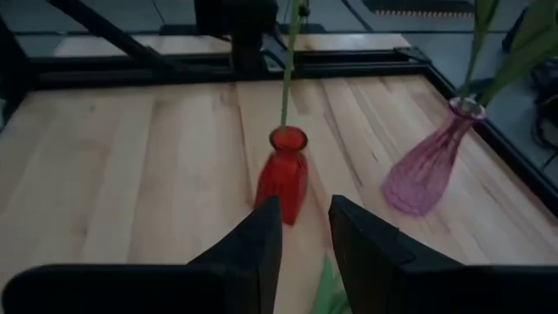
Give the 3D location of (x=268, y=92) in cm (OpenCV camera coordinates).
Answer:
(-2.2, -11.7, 49.9)

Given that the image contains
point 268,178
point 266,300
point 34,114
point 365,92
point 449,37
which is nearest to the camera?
point 266,300

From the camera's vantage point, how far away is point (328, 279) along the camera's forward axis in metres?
0.29

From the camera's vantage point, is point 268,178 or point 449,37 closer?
point 268,178

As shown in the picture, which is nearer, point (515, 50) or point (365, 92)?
point (515, 50)

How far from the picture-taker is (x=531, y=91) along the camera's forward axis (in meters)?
2.13

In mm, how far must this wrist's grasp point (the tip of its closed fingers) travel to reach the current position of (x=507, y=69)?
203

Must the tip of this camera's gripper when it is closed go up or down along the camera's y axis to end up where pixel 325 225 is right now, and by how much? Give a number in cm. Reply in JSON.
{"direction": "down", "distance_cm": 6.0}

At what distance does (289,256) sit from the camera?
0.30m

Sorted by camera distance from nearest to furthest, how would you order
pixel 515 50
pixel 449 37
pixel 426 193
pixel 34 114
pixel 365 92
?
pixel 515 50, pixel 426 193, pixel 34 114, pixel 365 92, pixel 449 37

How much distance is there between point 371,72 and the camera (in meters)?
0.56

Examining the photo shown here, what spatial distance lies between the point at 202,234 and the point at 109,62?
377 millimetres

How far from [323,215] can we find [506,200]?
10.16 inches

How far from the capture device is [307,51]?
22.56 inches

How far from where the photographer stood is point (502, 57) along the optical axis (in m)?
2.46

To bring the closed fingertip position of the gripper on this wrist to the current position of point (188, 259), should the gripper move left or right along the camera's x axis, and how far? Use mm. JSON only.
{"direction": "left", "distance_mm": 107}

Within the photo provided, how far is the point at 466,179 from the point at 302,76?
0.32 meters

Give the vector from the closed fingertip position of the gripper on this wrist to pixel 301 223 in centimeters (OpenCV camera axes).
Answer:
(1.3, 5.8, 22.2)

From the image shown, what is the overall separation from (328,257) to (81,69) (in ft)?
1.67

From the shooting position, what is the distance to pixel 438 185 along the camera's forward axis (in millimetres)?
325

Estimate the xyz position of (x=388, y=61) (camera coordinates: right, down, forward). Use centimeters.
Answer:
(22.6, -20.5, 59.6)

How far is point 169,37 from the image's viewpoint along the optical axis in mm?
598

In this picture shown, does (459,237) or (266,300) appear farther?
(459,237)

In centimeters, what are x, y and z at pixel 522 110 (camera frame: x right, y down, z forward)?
(168.1, -33.5, 195.2)

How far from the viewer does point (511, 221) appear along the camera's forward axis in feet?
1.17

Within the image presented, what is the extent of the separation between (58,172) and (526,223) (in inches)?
23.37

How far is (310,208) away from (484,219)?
221mm
